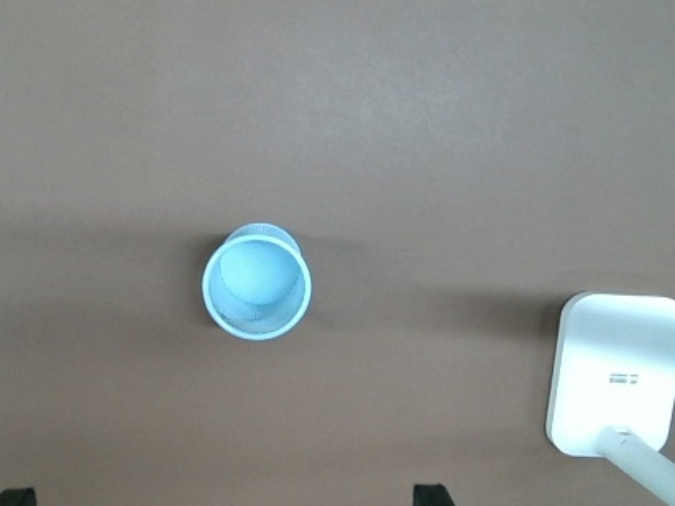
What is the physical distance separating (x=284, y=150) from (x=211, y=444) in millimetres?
305

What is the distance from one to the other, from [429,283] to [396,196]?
0.300 feet

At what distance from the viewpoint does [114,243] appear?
59.5 cm

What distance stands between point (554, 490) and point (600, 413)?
0.10 m

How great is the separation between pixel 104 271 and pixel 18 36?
0.23 meters

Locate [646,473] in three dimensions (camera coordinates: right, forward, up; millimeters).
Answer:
(264, 572, -191)

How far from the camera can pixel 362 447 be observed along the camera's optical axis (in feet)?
2.14

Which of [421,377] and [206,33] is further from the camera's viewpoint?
[421,377]

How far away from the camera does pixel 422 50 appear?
59.4cm

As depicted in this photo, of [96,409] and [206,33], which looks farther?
[96,409]

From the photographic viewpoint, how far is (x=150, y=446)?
24.85 inches

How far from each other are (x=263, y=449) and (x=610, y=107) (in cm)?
47.0

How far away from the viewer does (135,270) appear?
60.1cm

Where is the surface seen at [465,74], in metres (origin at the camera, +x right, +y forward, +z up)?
(0.116, 0.602, 0.164)

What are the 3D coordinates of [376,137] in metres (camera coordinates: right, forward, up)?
(0.035, 0.603, 0.108)

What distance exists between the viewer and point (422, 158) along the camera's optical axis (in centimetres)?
61.1

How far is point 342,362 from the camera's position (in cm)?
63.6

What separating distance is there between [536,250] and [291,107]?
0.27 m

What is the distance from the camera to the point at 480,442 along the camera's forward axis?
0.66m

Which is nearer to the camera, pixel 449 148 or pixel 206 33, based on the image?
pixel 206 33

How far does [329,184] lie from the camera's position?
1.988 ft
